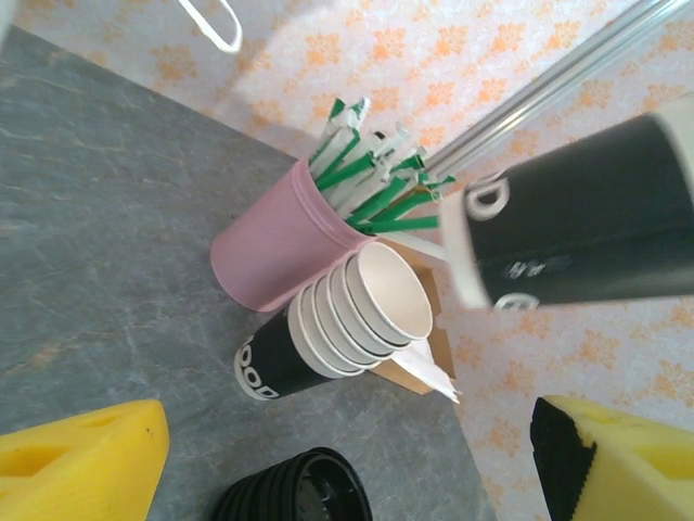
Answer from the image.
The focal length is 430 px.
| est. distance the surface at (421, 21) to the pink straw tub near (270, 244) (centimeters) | 39 |
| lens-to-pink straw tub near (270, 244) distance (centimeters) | 40 |
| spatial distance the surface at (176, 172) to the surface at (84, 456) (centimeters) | 46 |
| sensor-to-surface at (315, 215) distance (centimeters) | 37 |
